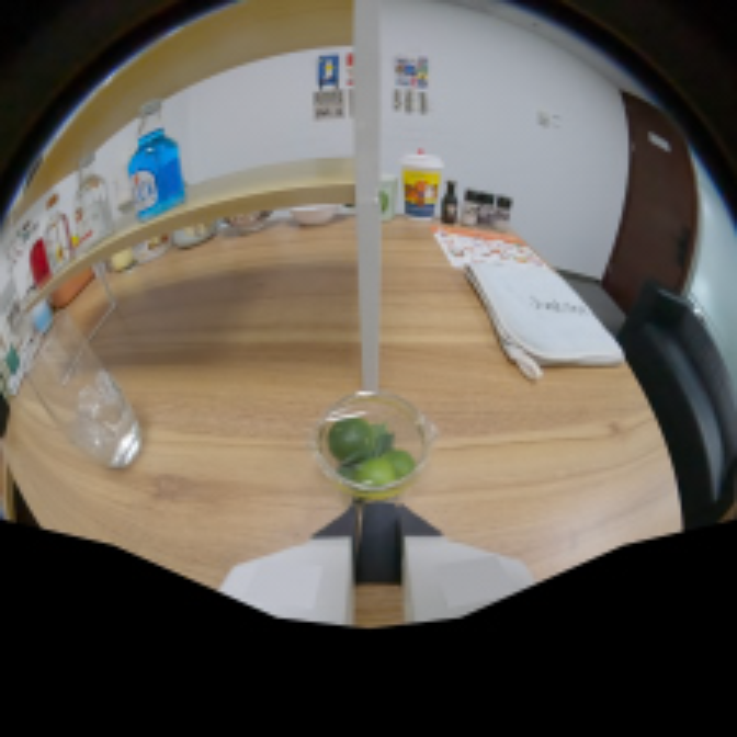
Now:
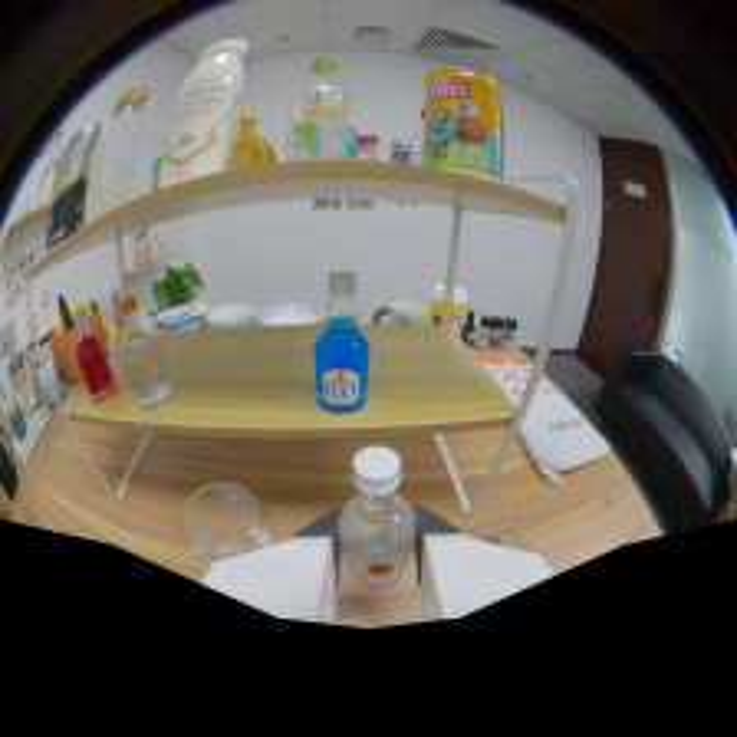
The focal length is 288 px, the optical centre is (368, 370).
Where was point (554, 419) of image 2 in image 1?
[543, 297]
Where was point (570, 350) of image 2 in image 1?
[596, 280]
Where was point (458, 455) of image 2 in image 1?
[388, 318]
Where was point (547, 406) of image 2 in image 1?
[535, 281]
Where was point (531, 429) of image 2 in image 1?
[502, 298]
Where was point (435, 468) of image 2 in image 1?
[348, 329]
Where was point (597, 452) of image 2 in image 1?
[603, 352]
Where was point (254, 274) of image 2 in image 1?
hidden
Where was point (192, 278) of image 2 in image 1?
hidden
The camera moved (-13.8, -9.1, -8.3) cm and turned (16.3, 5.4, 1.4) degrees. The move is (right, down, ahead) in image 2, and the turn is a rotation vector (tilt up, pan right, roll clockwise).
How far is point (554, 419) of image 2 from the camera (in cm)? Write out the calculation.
Same point in image 1: (543, 297)
Lens distortion: too large to triangulate
Depth: about 42.8 cm
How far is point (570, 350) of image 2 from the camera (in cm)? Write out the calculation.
Same point in image 1: (596, 280)
Lens distortion: too large to triangulate
Depth: about 246.3 cm
